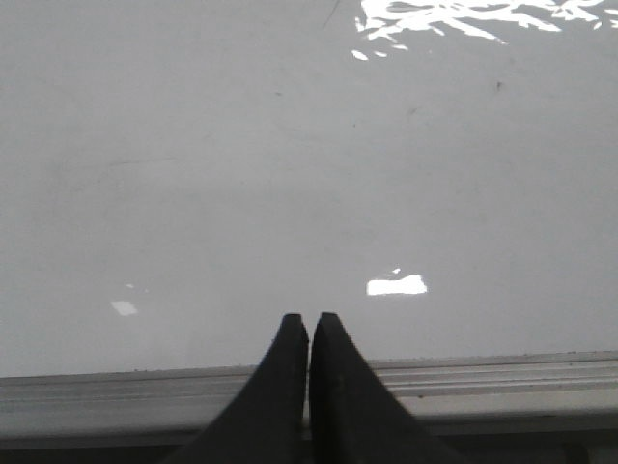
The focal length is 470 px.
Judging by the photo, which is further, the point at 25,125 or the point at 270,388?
the point at 25,125

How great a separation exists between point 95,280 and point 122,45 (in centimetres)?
8.7

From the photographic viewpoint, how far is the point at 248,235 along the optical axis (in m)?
0.172

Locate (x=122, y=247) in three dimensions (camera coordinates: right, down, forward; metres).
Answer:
(-0.068, 0.013, 0.174)

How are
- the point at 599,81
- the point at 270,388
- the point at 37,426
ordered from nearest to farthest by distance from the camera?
the point at 270,388, the point at 37,426, the point at 599,81

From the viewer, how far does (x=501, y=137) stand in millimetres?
169

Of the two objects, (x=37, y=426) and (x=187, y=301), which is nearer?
(x=37, y=426)

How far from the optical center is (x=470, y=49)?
172mm

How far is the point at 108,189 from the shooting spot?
17.6 centimetres

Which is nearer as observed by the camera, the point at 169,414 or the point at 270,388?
the point at 270,388

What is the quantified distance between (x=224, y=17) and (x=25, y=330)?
0.442 feet

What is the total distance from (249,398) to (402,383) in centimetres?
9.7

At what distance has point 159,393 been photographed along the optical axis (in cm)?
14.7

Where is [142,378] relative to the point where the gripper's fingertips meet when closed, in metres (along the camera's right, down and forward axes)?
(-0.052, 0.019, 0.033)

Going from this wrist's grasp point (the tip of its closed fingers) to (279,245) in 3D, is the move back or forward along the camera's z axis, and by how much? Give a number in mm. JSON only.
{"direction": "forward", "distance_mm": 55}

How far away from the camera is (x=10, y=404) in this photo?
0.484ft

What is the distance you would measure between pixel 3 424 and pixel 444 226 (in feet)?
0.504

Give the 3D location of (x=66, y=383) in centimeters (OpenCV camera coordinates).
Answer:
(-7.7, 5.4, 15.1)

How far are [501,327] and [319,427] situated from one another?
0.316 feet

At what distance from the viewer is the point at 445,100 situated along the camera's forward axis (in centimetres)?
17.1

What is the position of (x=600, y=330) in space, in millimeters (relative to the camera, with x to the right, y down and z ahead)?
(98, 40, 163)

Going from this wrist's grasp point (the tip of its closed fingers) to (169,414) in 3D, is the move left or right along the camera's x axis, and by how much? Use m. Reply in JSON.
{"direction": "left", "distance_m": 0.042}

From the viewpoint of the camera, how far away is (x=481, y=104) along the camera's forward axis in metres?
0.170

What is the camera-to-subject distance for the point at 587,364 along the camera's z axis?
16.1 cm

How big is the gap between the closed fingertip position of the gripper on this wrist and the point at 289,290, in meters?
0.054

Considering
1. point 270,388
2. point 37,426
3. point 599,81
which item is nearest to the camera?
point 270,388

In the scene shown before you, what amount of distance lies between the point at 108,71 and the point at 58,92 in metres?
0.020
